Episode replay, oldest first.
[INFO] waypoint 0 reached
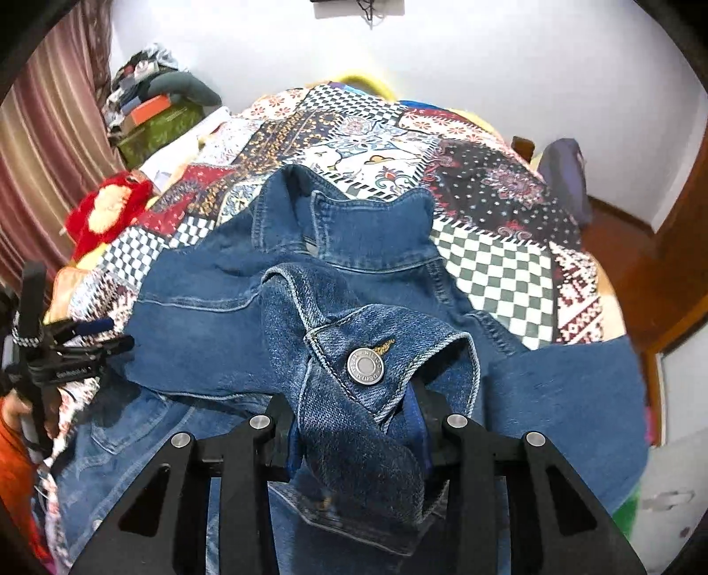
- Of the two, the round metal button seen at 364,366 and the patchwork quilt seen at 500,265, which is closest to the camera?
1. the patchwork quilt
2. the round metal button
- 2
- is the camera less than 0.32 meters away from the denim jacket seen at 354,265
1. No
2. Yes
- 2
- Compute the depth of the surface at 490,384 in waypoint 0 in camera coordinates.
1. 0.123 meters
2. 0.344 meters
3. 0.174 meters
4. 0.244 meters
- 3
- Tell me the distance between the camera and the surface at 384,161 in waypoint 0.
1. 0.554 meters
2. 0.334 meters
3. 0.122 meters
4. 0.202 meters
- 2
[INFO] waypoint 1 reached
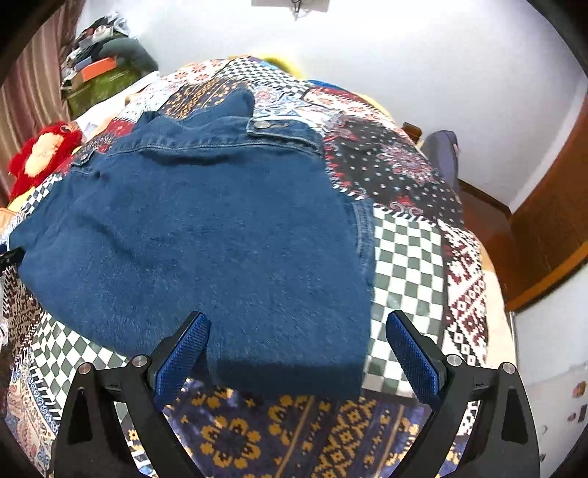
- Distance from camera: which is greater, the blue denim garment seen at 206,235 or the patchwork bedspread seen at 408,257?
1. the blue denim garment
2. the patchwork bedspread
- 2
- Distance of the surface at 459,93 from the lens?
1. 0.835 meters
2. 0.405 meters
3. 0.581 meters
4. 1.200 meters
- 1
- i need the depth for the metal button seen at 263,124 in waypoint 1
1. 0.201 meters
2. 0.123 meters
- 1
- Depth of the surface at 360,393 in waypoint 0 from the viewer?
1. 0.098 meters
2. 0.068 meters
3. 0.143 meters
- 1
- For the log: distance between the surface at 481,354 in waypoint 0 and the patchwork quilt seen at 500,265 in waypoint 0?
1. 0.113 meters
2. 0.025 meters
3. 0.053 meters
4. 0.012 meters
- 1
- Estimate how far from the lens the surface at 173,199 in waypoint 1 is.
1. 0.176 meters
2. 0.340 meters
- 1
